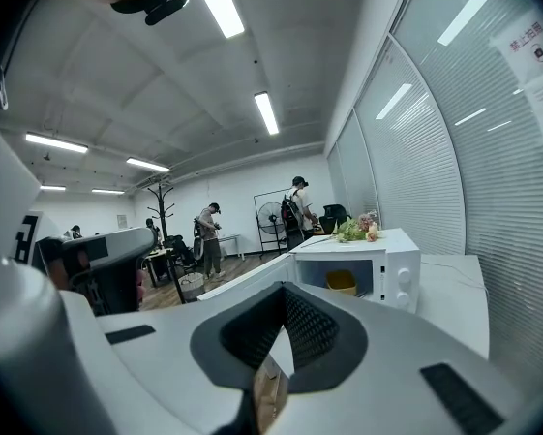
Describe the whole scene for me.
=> A gripper's jaws fill the foreground, facing a white table with an open microwave that has a yellow container inside and fake-looking produce on top. Behind it is a white-walled room with a wood-look floor, where people in caps are standing near a large fan and a dark branching stand. Strip lights run along the ceiling, and ribbed glass panels line the right side.
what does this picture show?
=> A wide-angle gripper camera view of an indoor workspace, with a white appliance on a table ahead and a few people in the background.
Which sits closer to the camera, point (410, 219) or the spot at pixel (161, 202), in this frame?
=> I'd say point (410, 219).
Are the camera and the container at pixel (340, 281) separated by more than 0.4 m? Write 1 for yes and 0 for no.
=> 1
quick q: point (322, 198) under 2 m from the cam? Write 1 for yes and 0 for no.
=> 0
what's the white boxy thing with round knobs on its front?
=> It looks like a small white microwave with its door open.
